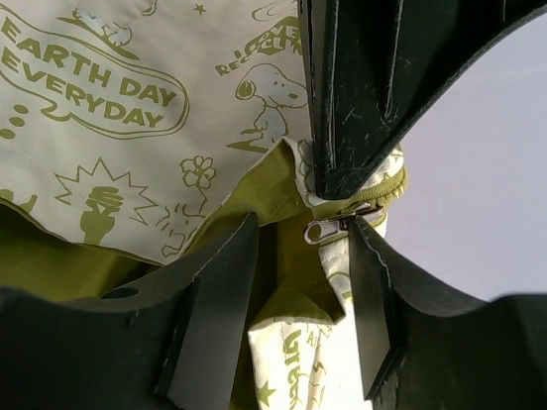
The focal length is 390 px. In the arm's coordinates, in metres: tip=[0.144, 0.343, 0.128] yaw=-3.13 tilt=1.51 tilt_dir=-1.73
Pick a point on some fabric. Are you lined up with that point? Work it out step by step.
Fabric: at (120, 86)
Going straight down, the gripper lands at: (103, 247)
Offset right in the picture ≈ -0.020 m (measured in the arm's xy plane; from this camera angle, the point appears right of the landing spot)
Offset up in the picture ≈ 0.078 m
Picture right, in the arm's axes = (cos(yaw), sin(yaw)) = (cos(-3.13), sin(-3.13)) = (-1.000, -0.012)
Picture up, in the arm's axes = (-sin(yaw), cos(yaw)) = (0.012, -1.000)
Move = offset right × picture right + offset up × picture up = -0.020 × (-1.000, -0.012) + 0.078 × (0.012, -1.000) = (0.021, -0.078) m
New position = tip + move = (0.144, 0.343) + (0.021, -0.078) = (0.165, 0.265) m
Distance to move = √(0.021² + (-0.078)²) = 0.081 m
Lined up (within 0.02 m)? 0.081 ≥ 0.02, so no
